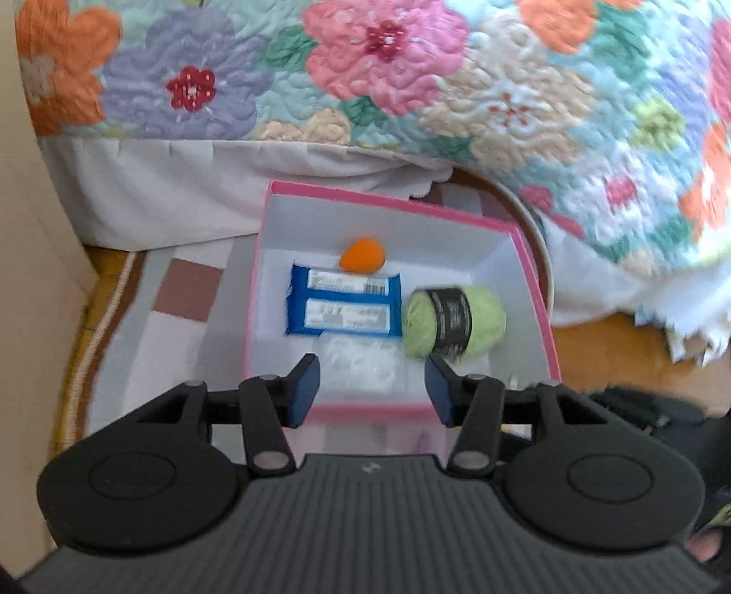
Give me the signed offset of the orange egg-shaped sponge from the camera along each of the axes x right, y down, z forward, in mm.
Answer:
-6, -29, 362
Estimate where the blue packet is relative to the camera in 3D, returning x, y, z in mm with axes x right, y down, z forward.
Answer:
-24, 24, 355
